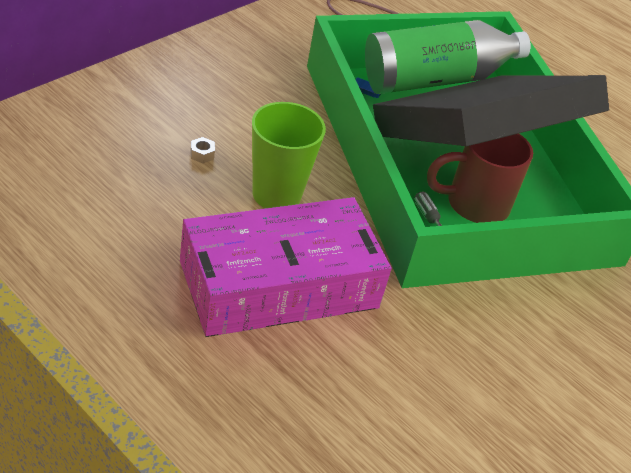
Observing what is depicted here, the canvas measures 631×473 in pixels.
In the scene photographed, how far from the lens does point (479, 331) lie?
99.1 centimetres

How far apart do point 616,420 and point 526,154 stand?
302mm

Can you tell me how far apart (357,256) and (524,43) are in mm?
390

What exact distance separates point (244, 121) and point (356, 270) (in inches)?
12.15

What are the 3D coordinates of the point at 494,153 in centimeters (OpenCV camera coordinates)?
(19.9, -9.2, 111.8)

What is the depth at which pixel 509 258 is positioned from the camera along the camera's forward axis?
40.46 inches

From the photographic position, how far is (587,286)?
1.060 metres

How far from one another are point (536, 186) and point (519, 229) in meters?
0.179

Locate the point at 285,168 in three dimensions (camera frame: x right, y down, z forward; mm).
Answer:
(-31, -69, 1015)

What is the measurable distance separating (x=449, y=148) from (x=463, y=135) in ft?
0.689

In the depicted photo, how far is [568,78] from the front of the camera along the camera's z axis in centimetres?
106.0

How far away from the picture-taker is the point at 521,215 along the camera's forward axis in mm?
1121

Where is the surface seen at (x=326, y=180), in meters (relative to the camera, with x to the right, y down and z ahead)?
(0.012, -0.063, 1.117)

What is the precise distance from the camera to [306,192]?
1098 mm

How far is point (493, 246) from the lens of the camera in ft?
3.302

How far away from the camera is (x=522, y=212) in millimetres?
1125

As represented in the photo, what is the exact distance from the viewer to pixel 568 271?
1.071 m

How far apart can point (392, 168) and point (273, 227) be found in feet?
0.493
